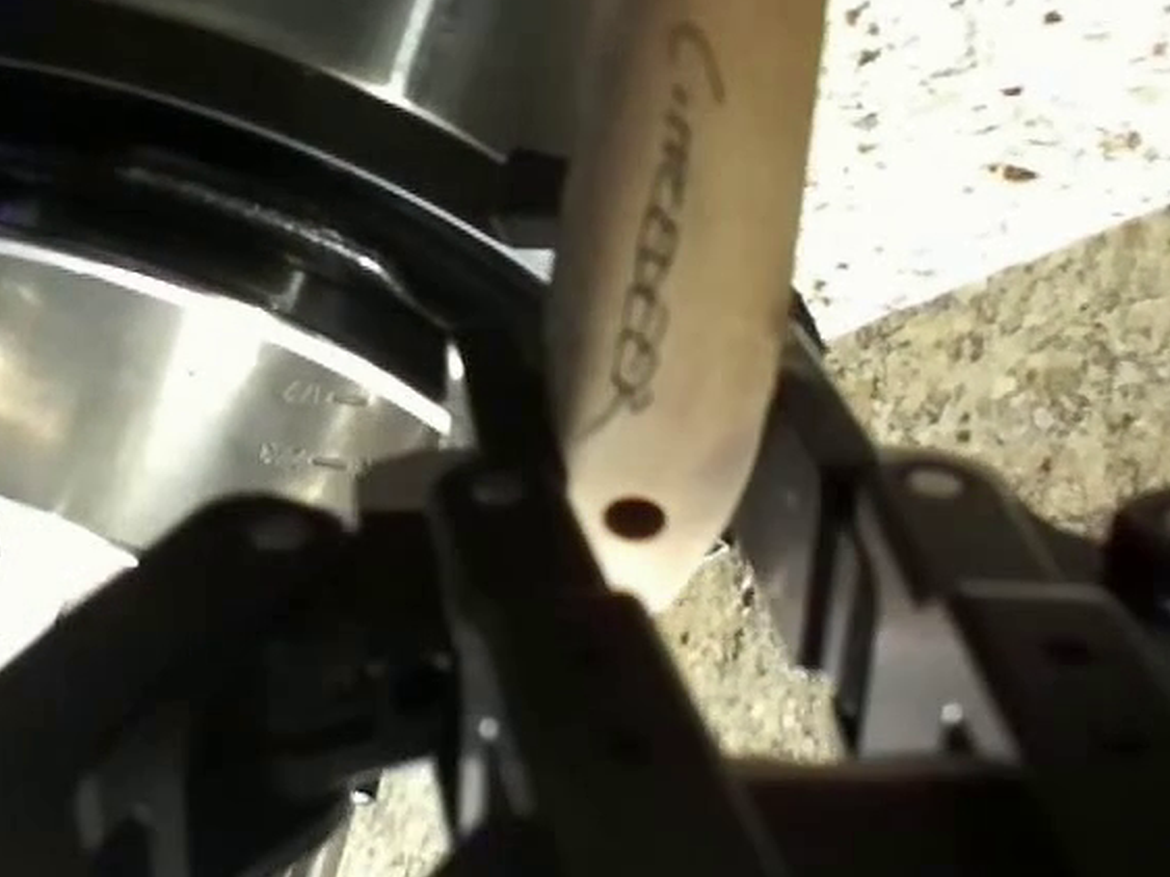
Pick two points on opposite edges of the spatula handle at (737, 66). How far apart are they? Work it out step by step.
Physical size ≈ 2.0 cm
Edge pixels: (614, 49), (815, 78)
Size in pixels = √((815 − 614)² + (78 − 49)²) = 203 px
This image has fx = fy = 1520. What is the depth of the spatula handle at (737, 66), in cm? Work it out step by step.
Depth = focal length × physical size / size in pixels = 1520 × 2.0 / 203 = 15.0 cm
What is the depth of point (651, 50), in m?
0.15
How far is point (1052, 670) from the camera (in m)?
0.10
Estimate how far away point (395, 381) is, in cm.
26.5
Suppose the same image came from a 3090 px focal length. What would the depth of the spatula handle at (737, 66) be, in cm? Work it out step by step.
Depth = focal length × physical size / size in pixels = 3090 × 2.0 / 203 = 30.4 cm
